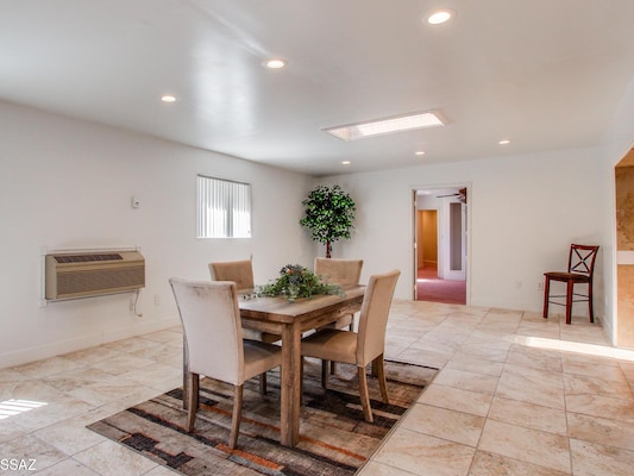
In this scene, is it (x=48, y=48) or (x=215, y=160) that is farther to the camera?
(x=215, y=160)

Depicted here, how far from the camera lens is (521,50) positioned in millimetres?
2474

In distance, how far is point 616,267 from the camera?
389 centimetres

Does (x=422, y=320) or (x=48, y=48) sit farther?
(x=422, y=320)

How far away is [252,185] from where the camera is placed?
6.19 metres

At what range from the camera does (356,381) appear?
313 centimetres

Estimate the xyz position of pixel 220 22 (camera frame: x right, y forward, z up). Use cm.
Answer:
(-54, 210, 120)

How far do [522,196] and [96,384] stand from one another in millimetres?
5881

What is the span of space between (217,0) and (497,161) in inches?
206

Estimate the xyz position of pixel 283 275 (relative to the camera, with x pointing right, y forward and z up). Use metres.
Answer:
(-0.25, 2.88, -0.28)

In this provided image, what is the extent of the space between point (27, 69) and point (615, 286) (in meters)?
5.50

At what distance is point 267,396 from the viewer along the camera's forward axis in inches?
113

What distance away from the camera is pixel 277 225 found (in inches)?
265

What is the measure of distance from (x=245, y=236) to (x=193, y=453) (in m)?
4.21

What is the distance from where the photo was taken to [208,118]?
3882 mm

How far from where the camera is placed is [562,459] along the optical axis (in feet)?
6.70

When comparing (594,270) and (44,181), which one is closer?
(44,181)

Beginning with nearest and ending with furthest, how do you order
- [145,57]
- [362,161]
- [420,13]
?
1. [420,13]
2. [145,57]
3. [362,161]

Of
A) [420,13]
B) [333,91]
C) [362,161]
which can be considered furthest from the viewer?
[362,161]

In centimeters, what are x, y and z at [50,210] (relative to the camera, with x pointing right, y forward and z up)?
(-259, 369, 27)

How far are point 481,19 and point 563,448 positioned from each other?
7.95ft

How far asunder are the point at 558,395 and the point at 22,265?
4.64m

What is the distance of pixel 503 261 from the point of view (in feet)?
19.6
